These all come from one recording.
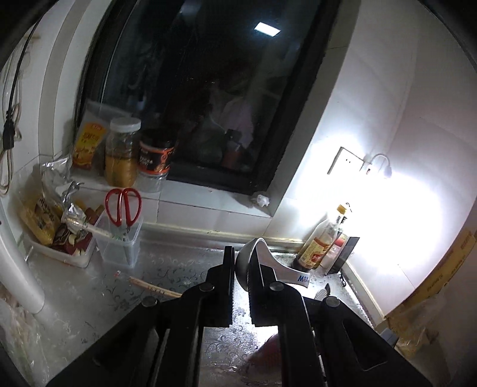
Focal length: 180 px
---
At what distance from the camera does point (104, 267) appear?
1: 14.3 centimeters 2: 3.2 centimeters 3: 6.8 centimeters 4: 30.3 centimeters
4: 30.3 centimeters
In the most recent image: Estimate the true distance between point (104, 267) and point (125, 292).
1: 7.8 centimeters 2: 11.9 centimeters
1: 7.8 centimeters
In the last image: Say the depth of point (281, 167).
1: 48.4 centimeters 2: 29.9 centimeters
1: 48.4 centimeters
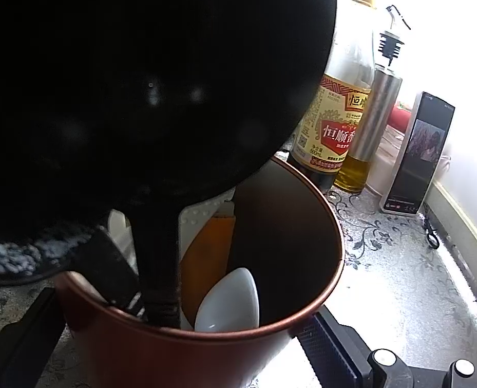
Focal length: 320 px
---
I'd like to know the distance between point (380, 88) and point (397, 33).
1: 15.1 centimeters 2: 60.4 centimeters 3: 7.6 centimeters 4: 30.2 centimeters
3: 7.6 centimeters
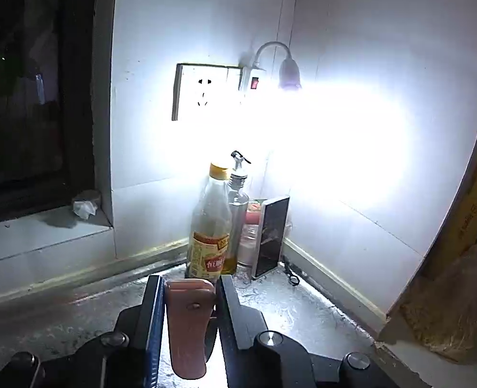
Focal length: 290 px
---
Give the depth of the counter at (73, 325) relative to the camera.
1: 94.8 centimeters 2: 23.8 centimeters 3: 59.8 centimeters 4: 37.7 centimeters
4: 37.7 centimeters
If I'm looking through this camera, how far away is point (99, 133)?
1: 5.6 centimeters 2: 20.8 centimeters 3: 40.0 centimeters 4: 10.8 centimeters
3: 40.0 centimeters
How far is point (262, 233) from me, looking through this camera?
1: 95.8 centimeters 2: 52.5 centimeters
2: 52.5 centimeters
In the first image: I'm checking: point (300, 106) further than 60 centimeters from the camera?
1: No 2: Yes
1: No
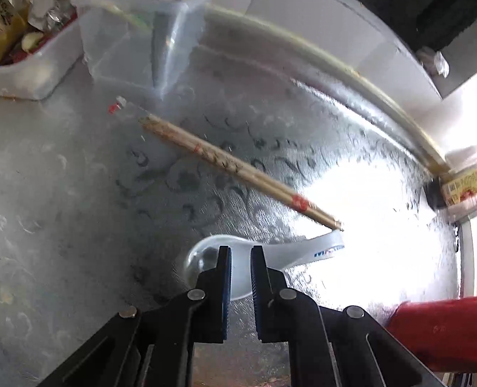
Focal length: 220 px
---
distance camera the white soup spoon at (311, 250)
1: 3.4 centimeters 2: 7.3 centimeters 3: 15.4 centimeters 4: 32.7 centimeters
3: 15.4 centimeters
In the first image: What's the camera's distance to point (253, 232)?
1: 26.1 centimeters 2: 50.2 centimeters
2: 50.2 centimeters
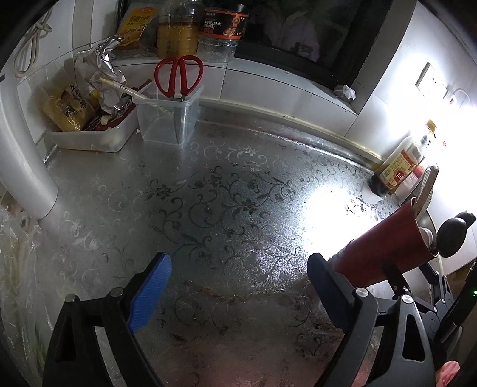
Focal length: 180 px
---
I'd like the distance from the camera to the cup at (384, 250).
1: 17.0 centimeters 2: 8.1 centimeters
1: 17.0 centimeters
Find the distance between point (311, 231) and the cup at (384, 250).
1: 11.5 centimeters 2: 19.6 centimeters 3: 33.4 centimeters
1: 11.5 centimeters
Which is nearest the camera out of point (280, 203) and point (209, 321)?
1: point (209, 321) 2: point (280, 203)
1: point (209, 321)
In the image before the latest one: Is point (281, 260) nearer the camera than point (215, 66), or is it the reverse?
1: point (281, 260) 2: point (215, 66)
1: point (281, 260)
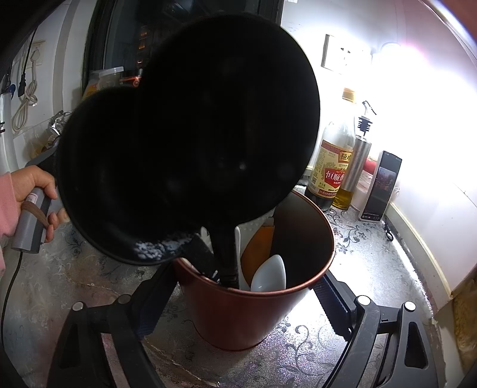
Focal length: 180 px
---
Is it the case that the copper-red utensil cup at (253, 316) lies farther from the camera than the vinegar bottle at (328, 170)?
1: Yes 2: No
2: No
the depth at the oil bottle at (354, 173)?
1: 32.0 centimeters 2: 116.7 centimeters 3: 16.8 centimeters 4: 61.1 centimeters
1: 32.0 centimeters
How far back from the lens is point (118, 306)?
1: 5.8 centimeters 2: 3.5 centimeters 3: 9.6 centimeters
1: 5.8 centimeters
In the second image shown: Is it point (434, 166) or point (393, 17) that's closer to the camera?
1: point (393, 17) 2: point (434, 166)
1: point (393, 17)
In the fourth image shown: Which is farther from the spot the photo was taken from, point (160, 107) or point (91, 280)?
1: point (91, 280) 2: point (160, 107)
2: point (160, 107)
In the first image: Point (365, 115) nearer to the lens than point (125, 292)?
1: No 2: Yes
1: No
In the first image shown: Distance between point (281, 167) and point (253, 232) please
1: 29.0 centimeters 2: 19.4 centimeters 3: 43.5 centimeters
2: 19.4 centimeters
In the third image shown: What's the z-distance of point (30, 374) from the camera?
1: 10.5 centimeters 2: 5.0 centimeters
2: 5.0 centimeters
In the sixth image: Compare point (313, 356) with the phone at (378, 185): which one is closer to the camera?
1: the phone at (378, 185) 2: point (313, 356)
2: point (313, 356)
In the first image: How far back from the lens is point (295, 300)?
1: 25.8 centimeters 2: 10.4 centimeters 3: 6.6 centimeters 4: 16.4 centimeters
3: 6.6 centimeters
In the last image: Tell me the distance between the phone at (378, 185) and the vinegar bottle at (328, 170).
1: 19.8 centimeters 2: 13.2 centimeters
2: 13.2 centimeters
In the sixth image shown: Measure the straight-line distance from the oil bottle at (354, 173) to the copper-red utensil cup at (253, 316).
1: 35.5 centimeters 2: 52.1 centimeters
1: 35.5 centimeters
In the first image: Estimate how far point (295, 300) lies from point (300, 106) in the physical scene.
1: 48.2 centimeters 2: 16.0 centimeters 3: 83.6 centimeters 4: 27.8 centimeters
1: 48.2 centimeters
